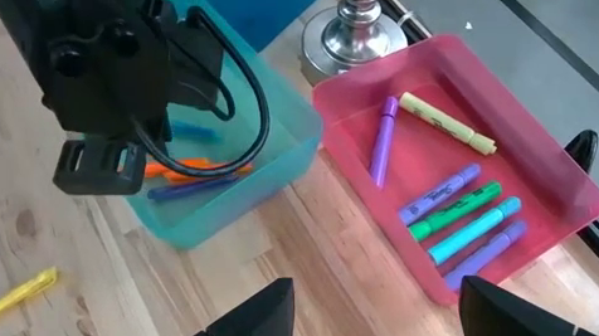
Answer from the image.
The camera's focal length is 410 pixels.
To move the blue marker at [449, 247] away from the middle of the image, do I slide it left or right?
A. right
B. left
-> A.
To crop the yellow plastic marker at [413, 103] out of the photo while keeping the blue marker at [449, 247], which edge should you trim from: top or bottom?
A. top
B. bottom
-> A.
To push the yellow plastic marker at [413, 103] off the farther of the photo's left and right edges, which side of it do I poke, left or right?
A. left
B. right
-> B.
